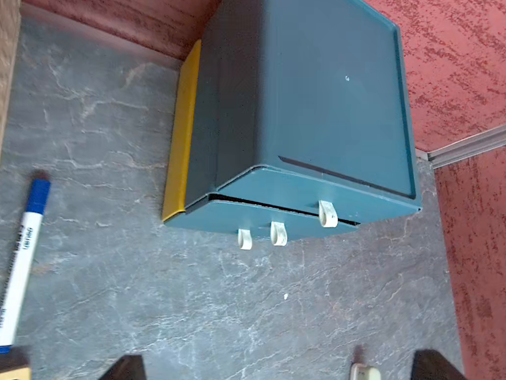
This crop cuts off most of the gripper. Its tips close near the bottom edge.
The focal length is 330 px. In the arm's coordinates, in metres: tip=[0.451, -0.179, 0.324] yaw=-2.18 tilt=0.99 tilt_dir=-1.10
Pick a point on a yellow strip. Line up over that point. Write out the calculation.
Yellow strip: pixel (176, 180)
Going straight down, the gripper lands at: (98, 328)
Gap right in the image ≈ 0.044 m
Gap up in the image ≈ 0.141 m
Image right, in the arm's axes = (cos(yaw), sin(yaw)) = (cos(-2.18), sin(-2.18)) = (-0.572, -0.820)
Image up, in the arm's axes = (-sin(yaw), cos(yaw)) = (0.820, -0.572)
Move = gap right * image right + gap up * image up = 0.044 * (-0.572, -0.820) + 0.141 * (0.820, -0.572) = (0.090, -0.117) m
New position = tip + move = (0.451, -0.179) + (0.090, -0.117) = (0.541, -0.296) m
Length of the move = sqrt(0.090^2 + (-0.117)^2) = 0.148 m
Lined up already (within 0.02 m)? 0.148 >= 0.02, so no
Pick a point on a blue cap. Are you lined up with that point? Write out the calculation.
Blue cap: pixel (39, 184)
Going straight down, the gripper lands at: (98, 328)
Gap right in the image ≈ -0.076 m
Gap up in the image ≈ 0.123 m
Image right, in the arm's axes = (cos(yaw), sin(yaw)) = (cos(-2.18), sin(-2.18)) = (-0.572, -0.820)
Image up, in the arm's axes = (-sin(yaw), cos(yaw)) = (0.820, -0.572)
Move = gap right * image right + gap up * image up = -0.076 * (-0.572, -0.820) + 0.123 * (0.820, -0.572) = (0.144, -0.008) m
New position = tip + move = (0.451, -0.179) + (0.144, -0.008) = (0.595, -0.187) m
Length of the move = sqrt(0.144^2 + (-0.008)^2) = 0.144 m
Lined up (within 0.02 m)? 0.144 >= 0.02, so no
